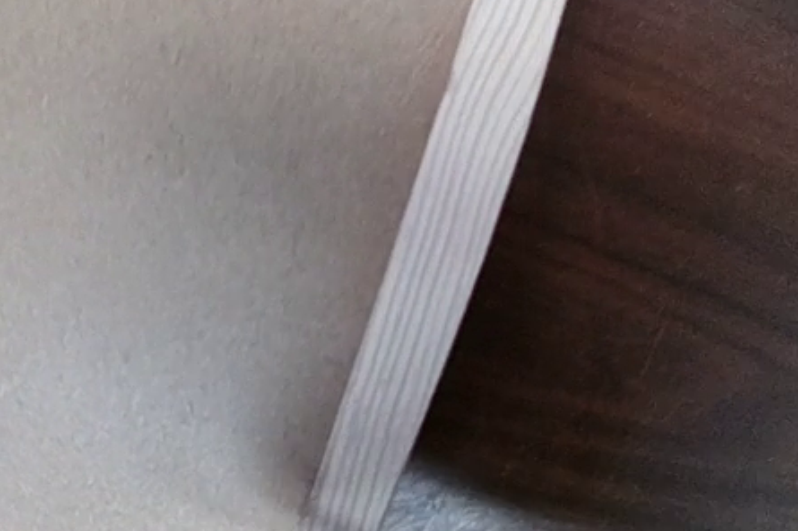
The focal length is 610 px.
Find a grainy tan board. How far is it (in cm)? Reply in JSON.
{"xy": [517, 6], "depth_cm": 9.3}
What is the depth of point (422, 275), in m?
0.104
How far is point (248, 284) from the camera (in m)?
0.116
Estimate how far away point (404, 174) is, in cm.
10.6
